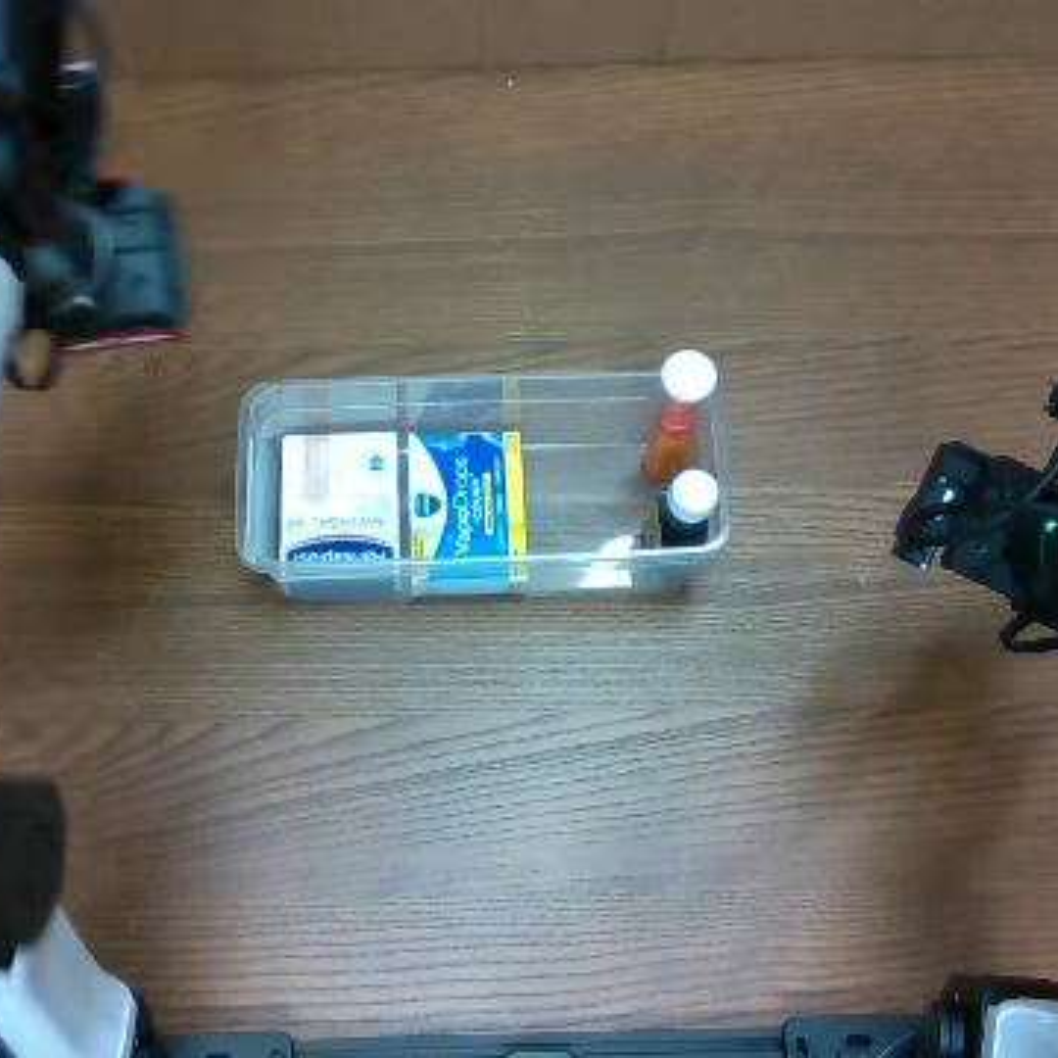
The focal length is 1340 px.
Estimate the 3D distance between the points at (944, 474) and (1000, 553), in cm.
5.1
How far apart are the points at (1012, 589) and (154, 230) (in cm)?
46.5
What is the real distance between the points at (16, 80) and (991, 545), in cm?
50.8
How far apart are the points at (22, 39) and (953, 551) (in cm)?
49.7
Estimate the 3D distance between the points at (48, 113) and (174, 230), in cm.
11.8
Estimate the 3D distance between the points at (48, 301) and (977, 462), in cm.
47.5
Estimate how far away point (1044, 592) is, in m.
0.67
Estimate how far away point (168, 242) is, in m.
0.66
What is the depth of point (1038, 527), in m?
0.66
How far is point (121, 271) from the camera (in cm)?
63.8
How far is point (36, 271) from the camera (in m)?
0.50
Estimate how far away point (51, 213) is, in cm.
50.8
